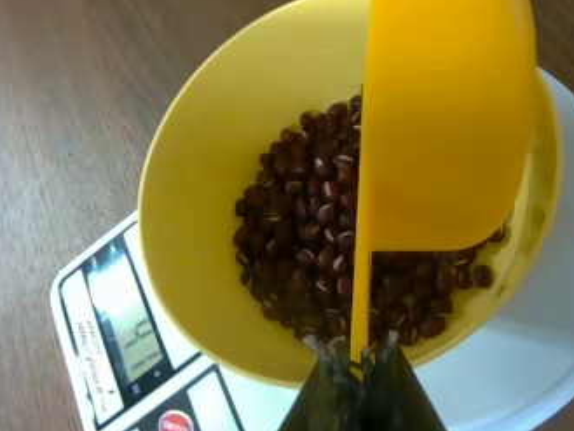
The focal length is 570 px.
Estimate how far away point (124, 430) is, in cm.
20.7
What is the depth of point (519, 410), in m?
0.161
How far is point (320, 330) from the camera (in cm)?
17.1
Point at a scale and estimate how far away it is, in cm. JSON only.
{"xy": [184, 419], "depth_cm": 20.0}
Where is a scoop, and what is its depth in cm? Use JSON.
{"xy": [451, 70], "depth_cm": 11.0}
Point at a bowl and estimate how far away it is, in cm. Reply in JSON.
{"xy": [283, 70], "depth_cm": 19.6}
